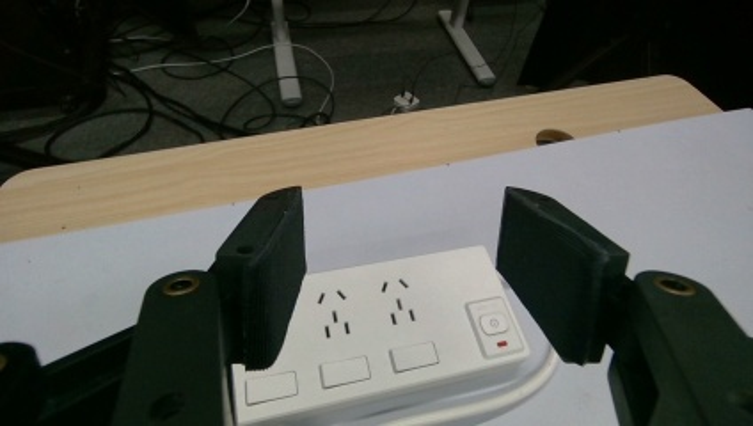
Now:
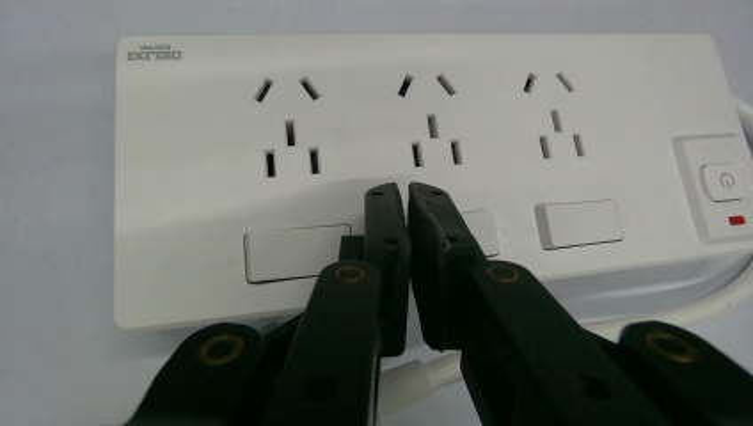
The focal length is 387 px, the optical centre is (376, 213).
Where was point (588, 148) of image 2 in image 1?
[417, 316]
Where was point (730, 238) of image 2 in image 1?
[500, 354]
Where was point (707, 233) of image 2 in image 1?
[485, 353]
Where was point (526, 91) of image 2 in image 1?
[383, 291]
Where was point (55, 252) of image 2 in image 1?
hidden
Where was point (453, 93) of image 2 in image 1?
[345, 298]
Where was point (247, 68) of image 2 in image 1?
hidden
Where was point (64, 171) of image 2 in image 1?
hidden
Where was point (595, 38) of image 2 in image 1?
[419, 257]
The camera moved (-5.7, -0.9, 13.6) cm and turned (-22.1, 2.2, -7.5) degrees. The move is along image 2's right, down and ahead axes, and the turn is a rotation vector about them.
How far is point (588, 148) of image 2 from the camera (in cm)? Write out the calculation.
In image 1: (417, 316)
Lens distortion: small
Corrected for the turn = (417, 316) rotated by (22.1, -2.2, 7.5) degrees = (397, 168)
Disparity in x = 397 - 588 = -191 px
Pixels from centre = 397 - 376 = 21 px
Depth = (focal length * move right - pixels from centre * move ahead) / disparity = (387 * (-5.7) - 21 * 13.6) / (-191) = (-2205.9 - 285.6) / (-191) = -2491.5 / (-191) = 13.0 cm
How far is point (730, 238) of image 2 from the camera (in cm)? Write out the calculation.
In image 1: (500, 354)
Lens distortion: small
Corrected for the turn = (500, 354) rotated by (22.1, -2.2, 7.5) degrees = (468, 211)
Disparity in x = 468 - 730 = -262 px
Pixels from centre = 468 - 376 = 92 px
Depth = (focal length * move right - pixels from centre * move ahead) / disparity = (387 * (-5.7) - 92 * 13.6) / (-262) = (-2205.9 - 1251.2) / (-262) = -3457.1 / (-262) = 13.2 cm
